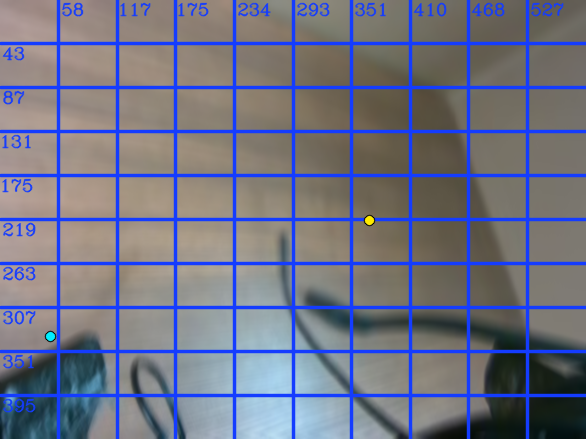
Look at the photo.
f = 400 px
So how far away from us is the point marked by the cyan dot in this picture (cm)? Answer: about 28.5 centimeters
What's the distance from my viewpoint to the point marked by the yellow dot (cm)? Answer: about 56.1 centimeters
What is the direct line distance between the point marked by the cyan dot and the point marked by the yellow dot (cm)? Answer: about 40.3 centimeters
